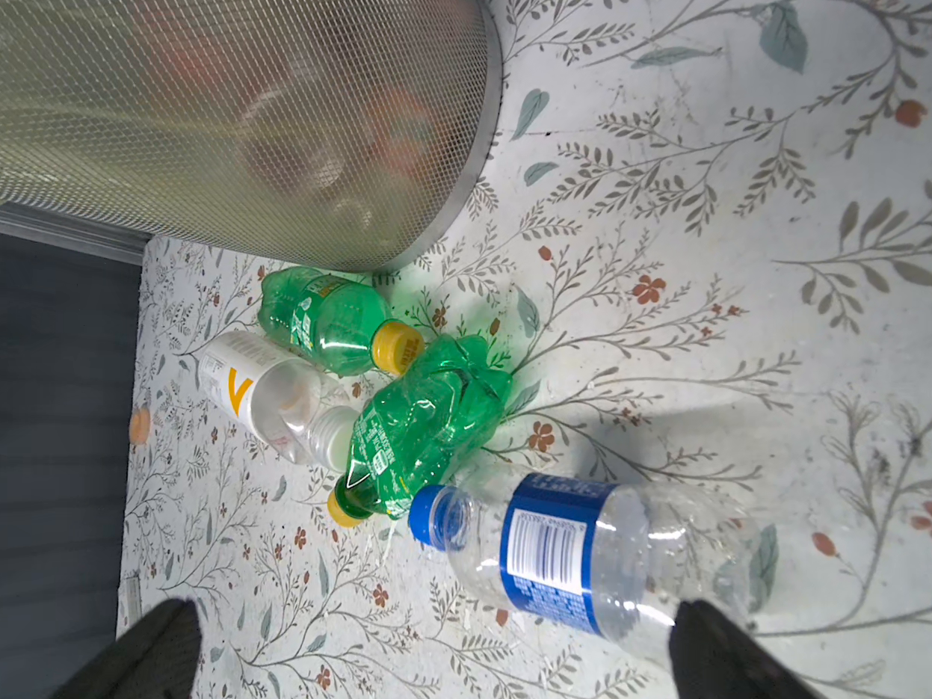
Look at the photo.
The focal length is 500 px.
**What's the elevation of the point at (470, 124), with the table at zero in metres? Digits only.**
0.021

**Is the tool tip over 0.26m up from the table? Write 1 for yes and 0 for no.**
0

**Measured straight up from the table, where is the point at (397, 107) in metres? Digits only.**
0.074

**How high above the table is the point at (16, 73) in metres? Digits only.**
0.229

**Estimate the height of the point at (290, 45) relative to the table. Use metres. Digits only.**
0.141

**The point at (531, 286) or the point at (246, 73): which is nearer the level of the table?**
point at (531, 286)

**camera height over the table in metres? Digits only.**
0.241

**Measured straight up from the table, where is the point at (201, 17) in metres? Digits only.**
0.179

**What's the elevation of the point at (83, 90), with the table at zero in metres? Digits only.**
0.209

